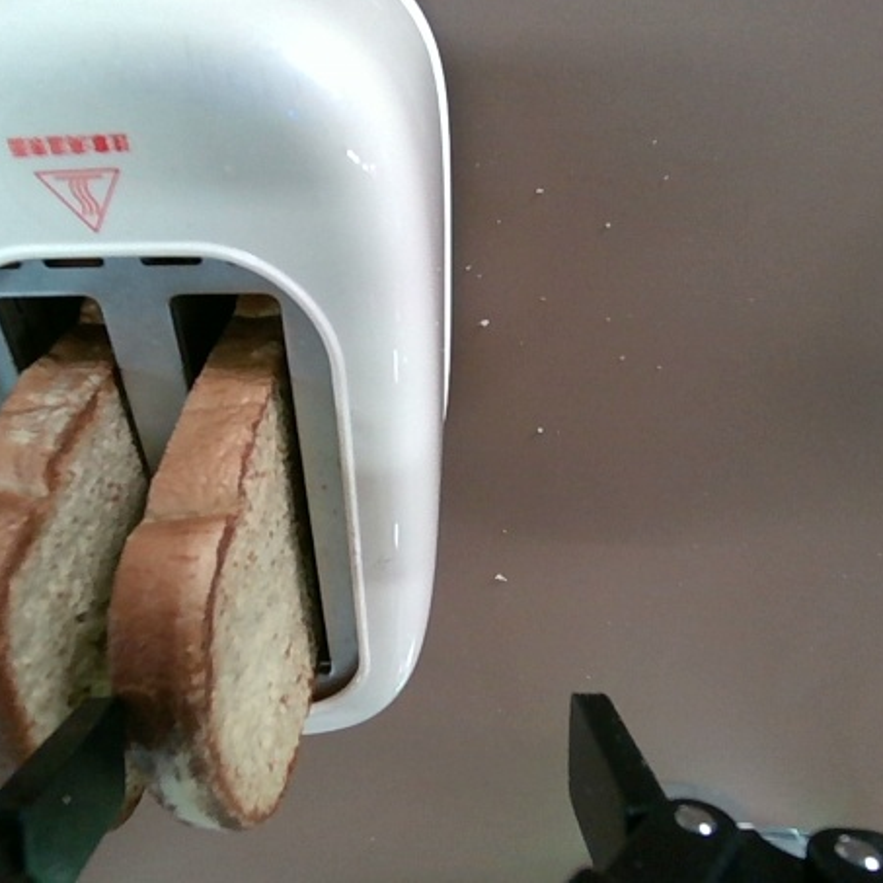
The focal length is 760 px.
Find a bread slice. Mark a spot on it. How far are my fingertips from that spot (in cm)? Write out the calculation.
Where the fingertips would meet: pixel (350, 709), depth ≈ 16.4 cm
Bread slice: pixel (229, 583), depth ≈ 14.9 cm
Forward = object depth - fingertip depth = 14.9 - 16.4 = -1.5 cm
Right of the fingertips ≈ -2.3 cm
Down from the fingertips ≈ -3.1 cm
Distance = √(forward² + right² + down²) = √((-1.5)² + (-2.3)² + (-3.1)²) = 4.1 cm
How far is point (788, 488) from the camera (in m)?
0.382
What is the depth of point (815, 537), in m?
0.398
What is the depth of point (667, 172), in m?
0.300
